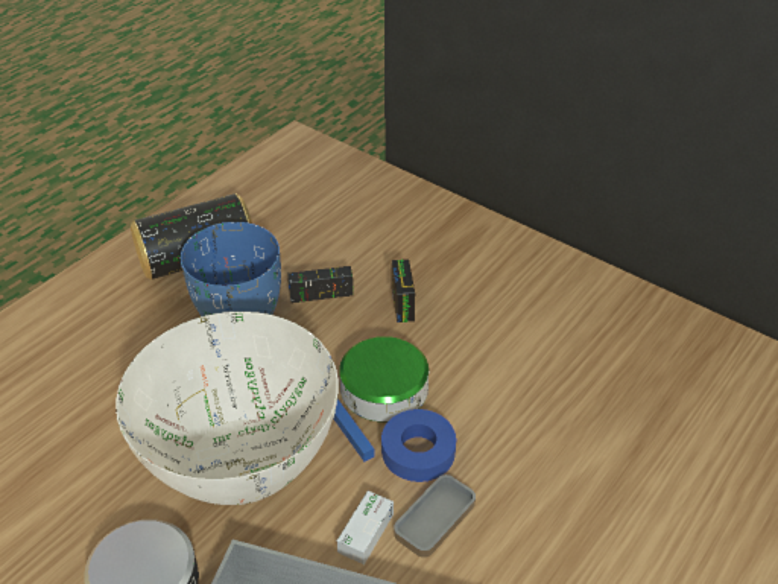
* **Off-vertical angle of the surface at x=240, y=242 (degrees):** 3
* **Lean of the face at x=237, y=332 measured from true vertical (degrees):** 15
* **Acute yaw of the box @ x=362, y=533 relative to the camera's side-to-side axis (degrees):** 63
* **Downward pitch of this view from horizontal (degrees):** 43
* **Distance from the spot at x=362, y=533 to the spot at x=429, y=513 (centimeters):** 6.7
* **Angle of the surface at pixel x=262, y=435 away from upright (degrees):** 90
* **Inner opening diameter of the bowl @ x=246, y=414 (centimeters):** 18.1
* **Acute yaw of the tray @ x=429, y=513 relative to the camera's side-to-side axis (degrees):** 50
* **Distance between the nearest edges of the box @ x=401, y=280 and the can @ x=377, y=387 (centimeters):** 5.0
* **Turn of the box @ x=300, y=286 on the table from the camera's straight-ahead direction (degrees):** 80
